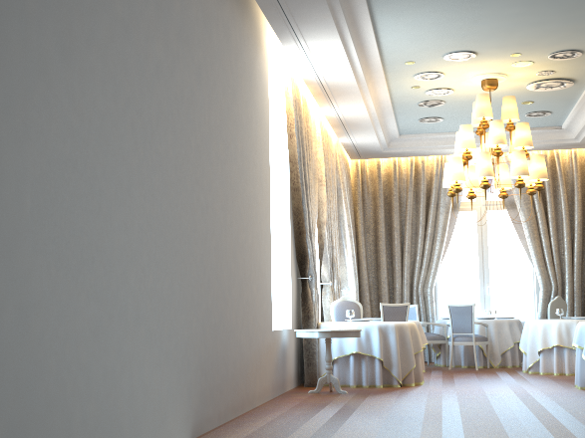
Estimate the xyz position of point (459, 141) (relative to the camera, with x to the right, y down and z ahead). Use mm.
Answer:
(2338, -1087, 12622)

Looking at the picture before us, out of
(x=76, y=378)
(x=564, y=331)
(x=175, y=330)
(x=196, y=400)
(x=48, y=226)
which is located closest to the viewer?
(x=48, y=226)

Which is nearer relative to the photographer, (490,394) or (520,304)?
(490,394)

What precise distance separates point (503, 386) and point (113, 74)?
803 centimetres

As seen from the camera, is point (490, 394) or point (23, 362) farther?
point (490, 394)

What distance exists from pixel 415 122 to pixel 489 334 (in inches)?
155

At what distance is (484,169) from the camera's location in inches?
479

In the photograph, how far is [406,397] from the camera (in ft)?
33.5

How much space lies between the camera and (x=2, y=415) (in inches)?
151

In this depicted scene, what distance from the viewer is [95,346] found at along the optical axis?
4915mm

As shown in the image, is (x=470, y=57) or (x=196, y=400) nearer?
(x=196, y=400)

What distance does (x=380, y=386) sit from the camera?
11.6 meters

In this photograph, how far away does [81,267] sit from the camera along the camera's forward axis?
4753 millimetres

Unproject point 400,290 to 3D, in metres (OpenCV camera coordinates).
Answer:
(2.10, 1.40, 17.63)

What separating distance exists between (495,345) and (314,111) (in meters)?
5.29

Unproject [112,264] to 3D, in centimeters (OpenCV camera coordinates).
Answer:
(-108, 27, 522)

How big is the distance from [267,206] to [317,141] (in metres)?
4.00

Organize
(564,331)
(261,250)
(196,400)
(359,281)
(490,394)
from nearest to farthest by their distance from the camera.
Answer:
(196,400) → (261,250) → (490,394) → (564,331) → (359,281)

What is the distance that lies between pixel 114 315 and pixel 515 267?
66.0 ft

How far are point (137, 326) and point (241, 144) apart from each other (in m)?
3.62

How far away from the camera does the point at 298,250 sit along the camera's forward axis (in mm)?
12015

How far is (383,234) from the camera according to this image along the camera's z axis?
1781cm

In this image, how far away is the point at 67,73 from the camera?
15.2 ft
